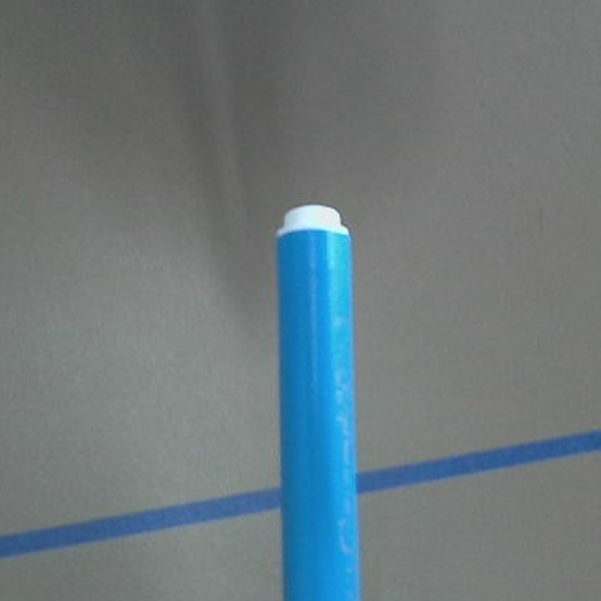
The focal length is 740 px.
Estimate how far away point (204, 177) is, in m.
0.273
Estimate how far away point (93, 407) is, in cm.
29.5
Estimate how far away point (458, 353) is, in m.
0.310
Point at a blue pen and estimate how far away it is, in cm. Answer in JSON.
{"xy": [314, 252], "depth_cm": 13.2}
